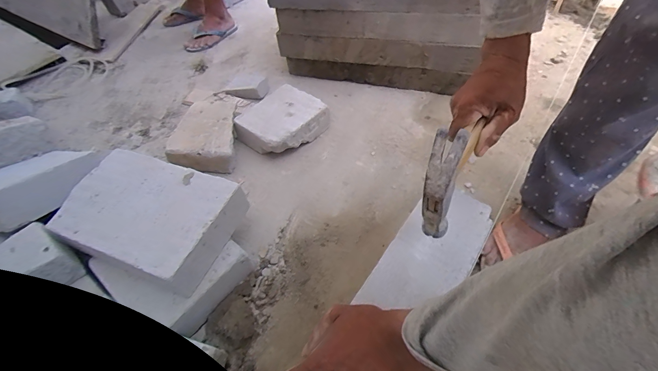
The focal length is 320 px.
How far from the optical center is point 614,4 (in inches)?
48.49

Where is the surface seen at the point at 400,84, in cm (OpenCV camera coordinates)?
(22.0, -31.1, 97.3)

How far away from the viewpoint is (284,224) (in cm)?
69.8

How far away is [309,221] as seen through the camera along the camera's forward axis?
0.70 meters

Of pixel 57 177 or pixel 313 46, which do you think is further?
pixel 313 46

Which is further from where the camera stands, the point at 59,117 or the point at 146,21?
the point at 146,21

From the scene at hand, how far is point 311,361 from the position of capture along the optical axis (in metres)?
0.31

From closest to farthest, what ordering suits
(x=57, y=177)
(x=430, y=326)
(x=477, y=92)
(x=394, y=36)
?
(x=430, y=326)
(x=477, y=92)
(x=57, y=177)
(x=394, y=36)

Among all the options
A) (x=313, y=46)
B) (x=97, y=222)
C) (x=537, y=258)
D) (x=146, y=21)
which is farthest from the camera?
(x=146, y=21)

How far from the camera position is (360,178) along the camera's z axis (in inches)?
29.94

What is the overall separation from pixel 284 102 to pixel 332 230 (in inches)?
15.26

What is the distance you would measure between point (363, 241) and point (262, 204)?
0.25 meters

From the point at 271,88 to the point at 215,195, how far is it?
520mm

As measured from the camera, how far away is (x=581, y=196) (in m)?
0.49

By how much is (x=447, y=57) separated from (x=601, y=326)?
858mm

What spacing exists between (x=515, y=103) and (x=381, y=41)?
0.59m

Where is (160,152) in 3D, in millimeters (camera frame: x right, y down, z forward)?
(-479, -94, 898)

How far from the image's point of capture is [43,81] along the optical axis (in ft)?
3.83

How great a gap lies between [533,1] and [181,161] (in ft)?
2.41

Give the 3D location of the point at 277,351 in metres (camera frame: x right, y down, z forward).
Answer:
(-0.088, 0.281, 0.535)

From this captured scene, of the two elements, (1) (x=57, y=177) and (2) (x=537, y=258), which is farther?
(1) (x=57, y=177)

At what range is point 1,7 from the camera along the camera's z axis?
1.69 metres

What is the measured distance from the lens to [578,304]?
0.14 metres
